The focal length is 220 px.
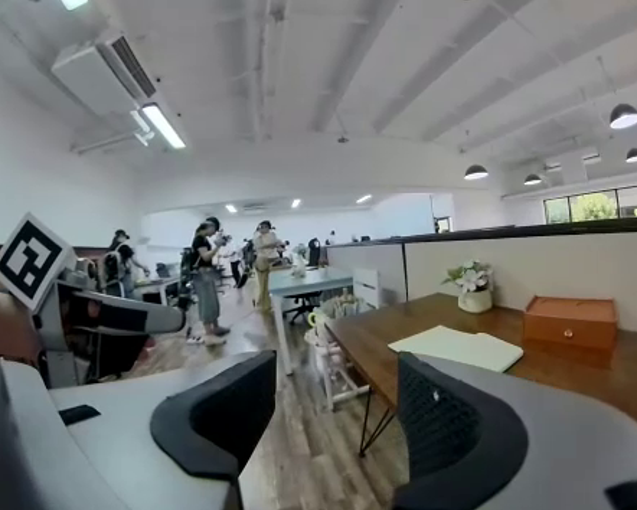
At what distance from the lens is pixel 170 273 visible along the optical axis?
4198 mm

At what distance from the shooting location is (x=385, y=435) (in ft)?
2.99

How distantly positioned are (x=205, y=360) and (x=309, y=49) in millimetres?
3860

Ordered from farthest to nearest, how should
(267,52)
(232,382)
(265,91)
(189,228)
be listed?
(189,228), (265,91), (267,52), (232,382)

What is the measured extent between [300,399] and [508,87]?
5204mm

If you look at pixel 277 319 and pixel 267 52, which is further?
pixel 267 52

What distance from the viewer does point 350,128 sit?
13.552ft

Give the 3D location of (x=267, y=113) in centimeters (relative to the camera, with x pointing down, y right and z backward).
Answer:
(-236.0, -88.3, -319.2)

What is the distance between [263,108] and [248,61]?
1.00 meters

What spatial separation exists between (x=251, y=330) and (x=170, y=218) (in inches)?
132.63

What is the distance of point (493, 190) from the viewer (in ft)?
14.86

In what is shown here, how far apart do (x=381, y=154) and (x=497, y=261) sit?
4.36 metres

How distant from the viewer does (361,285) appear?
1484 millimetres

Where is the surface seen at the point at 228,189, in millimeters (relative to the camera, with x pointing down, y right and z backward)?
(-1265, -1767, -3986)

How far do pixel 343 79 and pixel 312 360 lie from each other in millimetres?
3756

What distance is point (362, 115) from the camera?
3.73 m

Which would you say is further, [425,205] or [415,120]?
[425,205]

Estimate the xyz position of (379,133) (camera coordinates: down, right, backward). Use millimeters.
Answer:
(-2640, 1307, -4198)

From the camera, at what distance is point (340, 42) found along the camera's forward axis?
205.7 centimetres

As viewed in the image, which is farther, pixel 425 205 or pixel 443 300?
pixel 425 205

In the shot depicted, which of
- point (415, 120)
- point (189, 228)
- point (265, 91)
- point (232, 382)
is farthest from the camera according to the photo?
point (189, 228)

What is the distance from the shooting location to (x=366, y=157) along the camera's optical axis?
4306 mm

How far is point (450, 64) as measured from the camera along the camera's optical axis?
216.6 centimetres
